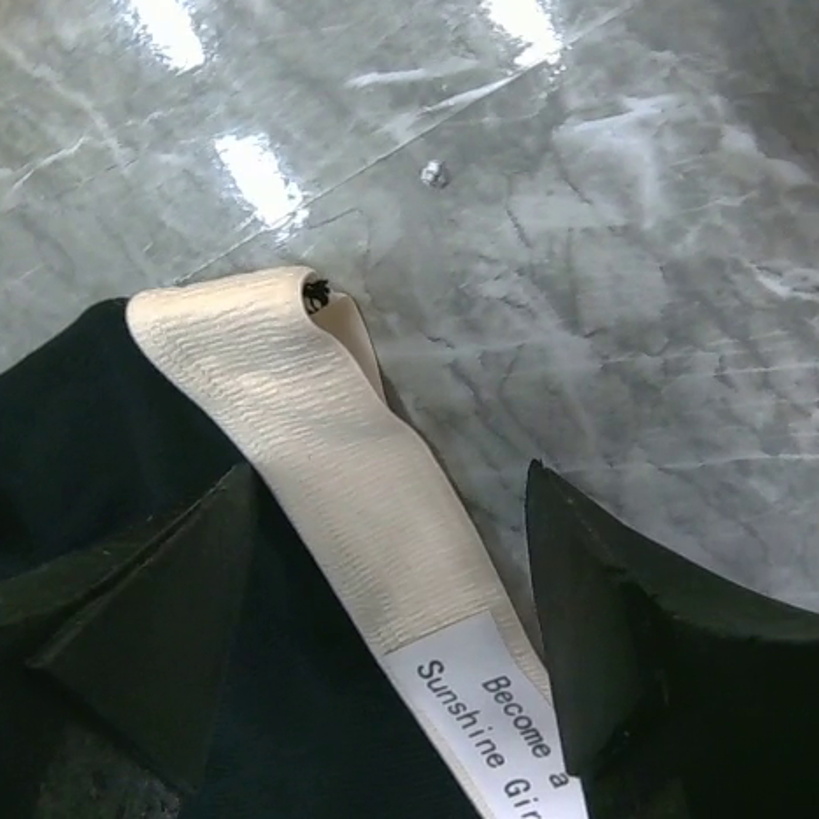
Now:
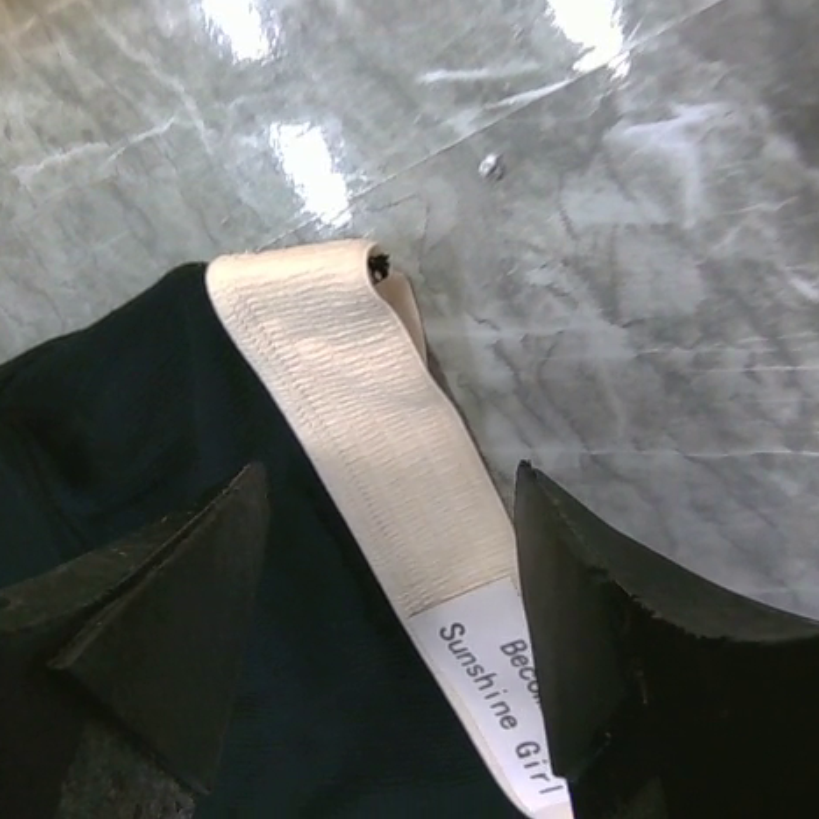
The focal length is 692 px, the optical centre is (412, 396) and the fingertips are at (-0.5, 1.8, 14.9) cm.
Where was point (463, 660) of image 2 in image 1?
[444, 698]
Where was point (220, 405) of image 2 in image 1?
[157, 450]
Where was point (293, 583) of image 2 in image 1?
[252, 631]
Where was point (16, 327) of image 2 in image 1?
out of view
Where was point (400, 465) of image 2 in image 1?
[365, 495]
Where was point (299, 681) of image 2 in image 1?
[265, 733]
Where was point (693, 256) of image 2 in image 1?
[655, 258]
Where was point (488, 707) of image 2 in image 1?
[473, 746]
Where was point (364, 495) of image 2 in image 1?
[329, 527]
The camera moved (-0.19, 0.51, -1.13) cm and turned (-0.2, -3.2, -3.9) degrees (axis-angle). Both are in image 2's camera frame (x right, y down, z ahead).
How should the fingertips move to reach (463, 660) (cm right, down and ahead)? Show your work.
Match in image 1: (444, 698)
Lens distortion: small
Corrected for the turn = (444, 698) rotated by (0.2, 3.2, 3.9) degrees = (462, 699)
Shift in y = 699 − 660 = 39 px
Pixels from centre = 699 − 396 = 303 px
Depth = (focal length × move down − pixels from centre × move ahead) / shift = (692 × 0.51 − 303 × (-1.13)) / 39 = (352.92 − (-342.39)) / 39 = 695.31 / 39 = 17.8 cm
Right of the camera = (x − centre x) × depth / focal length = (463 − 412) × 17.8 / 692 = 1.3 cm
Down from the camera = (y − centre y) × depth / focal length = (660 − 396) × 17.8 / 692 = 6.8 cm
From the fingertips = (right, down, depth) − fingertips = (1.3, 6.8, 17.8) − (-0.5, 1.8, 14.9) = (1.8, 5.0, 2.9) cm
Between the fingers? no
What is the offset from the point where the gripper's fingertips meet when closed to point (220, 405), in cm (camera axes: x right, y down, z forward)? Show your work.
Match in image 1: (157, 450)
Lens distortion: small
Corrected for the turn = (157, 450) rotated by (0.2, 3.2, 3.9) degrees = (197, 431)
Shift in y = 431 − 405 = 26 px
Pixels from centre = 431 − 396 = 35 px
Depth = (focal length × move down − pixels from centre × move ahead) / shift = (692 × 0.51 − 35 × (-1.13)) / 26 = (352.92 − (-39.55)) / 26 = 392.47 / 26 = 15.1 cm
Right of the camera = (x − centre x) × depth / focal length = (220 − 412) × 15.1 / 692 = -4.2 cm
Down from the camera = (y − centre y) × depth / focal length = (405 − 396) × 15.1 / 692 = 0.2 cm
From the fingertips = (right, down, depth) − fingertips = (-4.2, 0.2, 15.1) − (-0.5, 1.8, 14.9) = (-3.7, -1.6, 0.2) cm
Between the fingers? maybe
